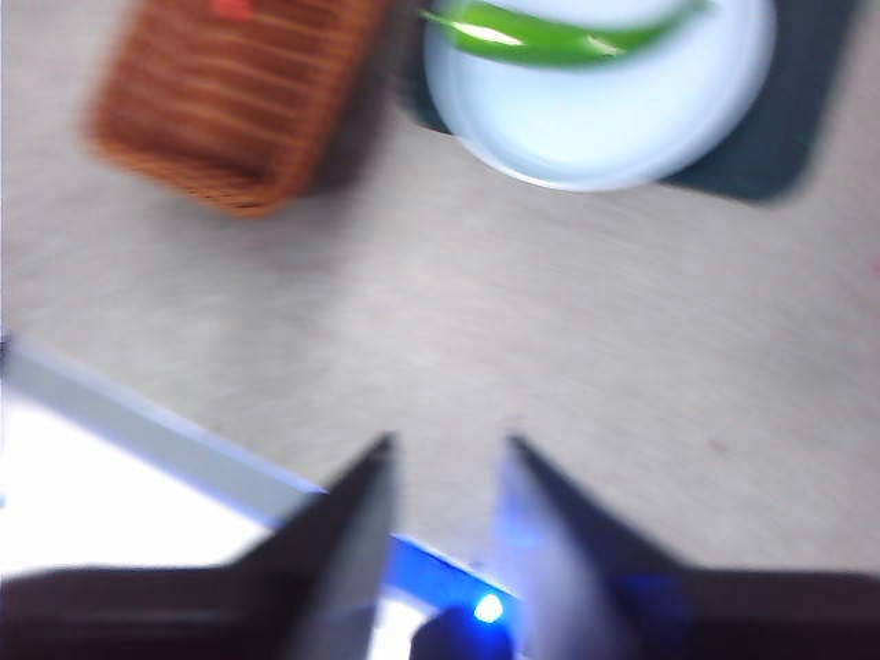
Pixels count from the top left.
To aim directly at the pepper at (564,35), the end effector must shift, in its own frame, up.
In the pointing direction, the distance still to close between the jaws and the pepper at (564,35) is 12.2 inches.
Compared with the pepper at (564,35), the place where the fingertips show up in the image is lower.
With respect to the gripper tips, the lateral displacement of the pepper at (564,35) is 2.8 inches to the right.
